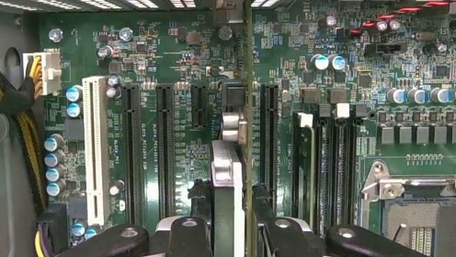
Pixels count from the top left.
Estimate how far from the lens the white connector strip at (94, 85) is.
roughly 8 inches
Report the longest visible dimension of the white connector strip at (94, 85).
roughly 3 inches
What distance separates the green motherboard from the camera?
roughly 8 inches
